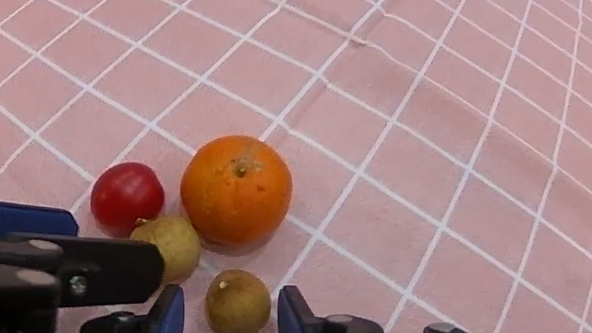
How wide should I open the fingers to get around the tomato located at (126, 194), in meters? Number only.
0.03
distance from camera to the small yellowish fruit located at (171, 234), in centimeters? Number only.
17
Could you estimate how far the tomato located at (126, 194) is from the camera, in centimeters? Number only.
18
